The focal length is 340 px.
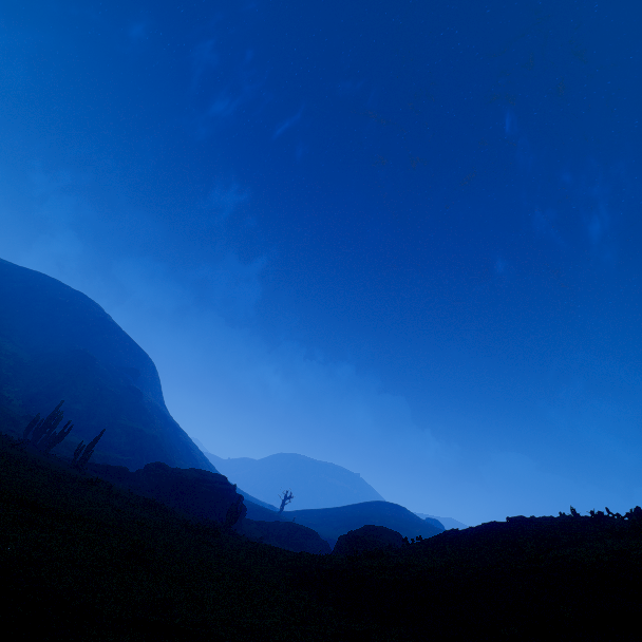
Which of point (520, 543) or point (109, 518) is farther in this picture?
point (520, 543)

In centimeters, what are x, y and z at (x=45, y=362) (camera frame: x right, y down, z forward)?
(-6287, 952, 7624)

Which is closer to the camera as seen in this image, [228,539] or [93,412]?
[228,539]

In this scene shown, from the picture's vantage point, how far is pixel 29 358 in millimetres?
74758

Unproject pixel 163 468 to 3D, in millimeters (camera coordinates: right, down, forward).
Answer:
(-20709, 19300, 44076)

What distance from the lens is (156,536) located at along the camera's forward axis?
418 inches

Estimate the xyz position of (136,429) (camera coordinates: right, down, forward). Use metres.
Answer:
(-40.56, 23.80, 73.82)

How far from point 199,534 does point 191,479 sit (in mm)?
28136

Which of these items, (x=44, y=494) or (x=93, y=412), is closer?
(x=44, y=494)

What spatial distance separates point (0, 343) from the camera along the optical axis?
72.2 meters

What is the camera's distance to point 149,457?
70.4m

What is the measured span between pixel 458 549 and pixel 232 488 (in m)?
37.7

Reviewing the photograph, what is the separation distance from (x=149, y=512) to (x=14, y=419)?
154 feet

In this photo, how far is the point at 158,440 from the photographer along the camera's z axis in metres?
77.6

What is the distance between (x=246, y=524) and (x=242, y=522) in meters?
0.77

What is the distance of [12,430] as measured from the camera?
45.9m

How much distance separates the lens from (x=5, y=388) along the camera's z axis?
61801 mm

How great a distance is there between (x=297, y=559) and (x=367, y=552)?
275cm

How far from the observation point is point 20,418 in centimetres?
5009

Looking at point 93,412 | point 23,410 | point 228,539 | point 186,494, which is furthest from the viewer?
point 93,412

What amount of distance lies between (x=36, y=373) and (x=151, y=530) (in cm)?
8115

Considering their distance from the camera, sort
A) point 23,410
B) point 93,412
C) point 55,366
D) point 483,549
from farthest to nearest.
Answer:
point 55,366, point 93,412, point 23,410, point 483,549

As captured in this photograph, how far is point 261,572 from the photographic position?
36.3 ft
